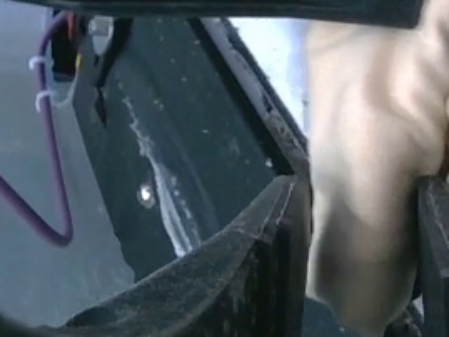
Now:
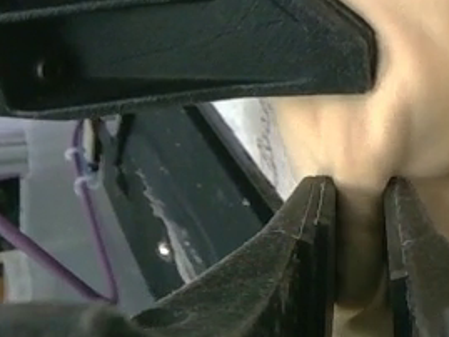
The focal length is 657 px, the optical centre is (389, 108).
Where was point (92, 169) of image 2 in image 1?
[57, 80]
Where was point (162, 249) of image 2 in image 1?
[144, 193]
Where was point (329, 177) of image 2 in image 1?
moved
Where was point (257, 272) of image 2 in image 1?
on the gripper
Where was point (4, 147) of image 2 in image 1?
out of view
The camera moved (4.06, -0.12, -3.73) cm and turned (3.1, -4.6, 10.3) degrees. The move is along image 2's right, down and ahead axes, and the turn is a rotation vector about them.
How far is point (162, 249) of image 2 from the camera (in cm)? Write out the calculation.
Same point in image 1: (144, 193)
Lens distortion: small
With the camera's turn undone = (144, 193) rotated by (-3.1, 4.6, -10.3) degrees = (222, 264)
Parallax in x = 222 - 162 = 60 px
Pixels from centre = 222 - 389 = -167 px
Depth = (focal length * move right - pixels from centre * move ahead) / parallax = (657 * 4.06 - (-167) * (-3.73)) / 60 = (2667.42 - 622.91) / 60 = 2044.51 / 60 = 34.1 cm
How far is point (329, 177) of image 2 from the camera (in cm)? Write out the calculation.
Same point in image 1: it moved, so can't triangulate
Estimated depth ≈ 14.2 cm
